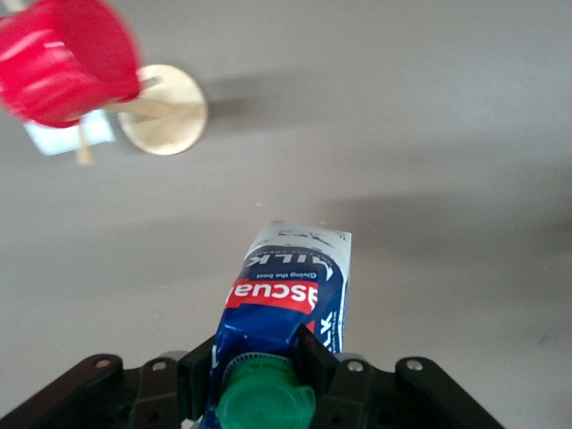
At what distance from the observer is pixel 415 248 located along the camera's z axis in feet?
1.725

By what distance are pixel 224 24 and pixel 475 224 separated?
1.507 feet

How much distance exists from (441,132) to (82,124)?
439 millimetres

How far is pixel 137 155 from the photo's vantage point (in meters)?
0.513

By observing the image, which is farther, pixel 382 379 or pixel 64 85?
pixel 64 85

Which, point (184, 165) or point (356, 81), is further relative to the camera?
point (184, 165)

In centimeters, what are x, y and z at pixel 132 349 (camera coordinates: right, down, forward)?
(-26.6, 22.3, 58.6)

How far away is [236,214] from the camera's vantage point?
0.526m

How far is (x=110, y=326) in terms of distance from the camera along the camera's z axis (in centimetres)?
57.9

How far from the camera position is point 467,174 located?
0.498m

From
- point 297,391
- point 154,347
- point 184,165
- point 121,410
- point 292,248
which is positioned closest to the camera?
point 121,410

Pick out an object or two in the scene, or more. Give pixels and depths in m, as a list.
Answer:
- milk (290,286): 0.157 m

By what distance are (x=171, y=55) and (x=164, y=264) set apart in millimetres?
311

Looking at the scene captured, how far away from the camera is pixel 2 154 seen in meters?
0.521

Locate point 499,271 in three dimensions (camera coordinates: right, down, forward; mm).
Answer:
(323, 81, 528)

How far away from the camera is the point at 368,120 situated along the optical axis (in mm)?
488

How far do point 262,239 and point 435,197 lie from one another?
0.376 metres

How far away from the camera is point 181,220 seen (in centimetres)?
53.2
